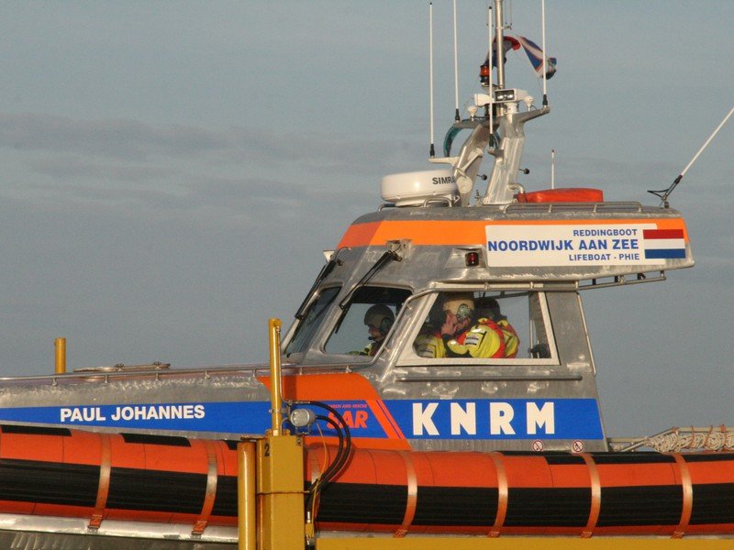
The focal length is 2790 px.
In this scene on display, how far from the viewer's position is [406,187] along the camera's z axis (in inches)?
853

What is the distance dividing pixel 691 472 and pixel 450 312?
7.39 feet

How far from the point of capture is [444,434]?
20.0 m

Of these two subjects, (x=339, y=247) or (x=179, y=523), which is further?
(x=339, y=247)

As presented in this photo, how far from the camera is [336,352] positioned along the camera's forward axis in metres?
20.9

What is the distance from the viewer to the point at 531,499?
18806 mm

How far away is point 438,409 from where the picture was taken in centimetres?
1995

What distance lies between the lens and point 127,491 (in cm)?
1773

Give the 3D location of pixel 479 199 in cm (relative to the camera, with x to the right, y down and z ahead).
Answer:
(92, -62, 2292)

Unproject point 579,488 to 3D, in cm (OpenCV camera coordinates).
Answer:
(145, 145, 1902)

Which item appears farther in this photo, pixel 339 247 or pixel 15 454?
pixel 339 247

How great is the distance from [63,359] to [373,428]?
664 centimetres

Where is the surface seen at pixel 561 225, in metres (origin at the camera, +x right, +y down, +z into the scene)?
(1.46, -0.37, 20.88)

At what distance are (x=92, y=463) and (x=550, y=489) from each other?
3.23 meters

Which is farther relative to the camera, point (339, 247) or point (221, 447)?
point (339, 247)

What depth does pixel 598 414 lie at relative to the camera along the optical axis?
2047cm

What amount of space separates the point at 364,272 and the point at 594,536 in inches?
121

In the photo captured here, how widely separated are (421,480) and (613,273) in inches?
125

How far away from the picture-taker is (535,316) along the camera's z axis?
68.6 feet

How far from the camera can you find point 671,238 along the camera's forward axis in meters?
21.3

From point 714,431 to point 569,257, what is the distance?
7.70ft
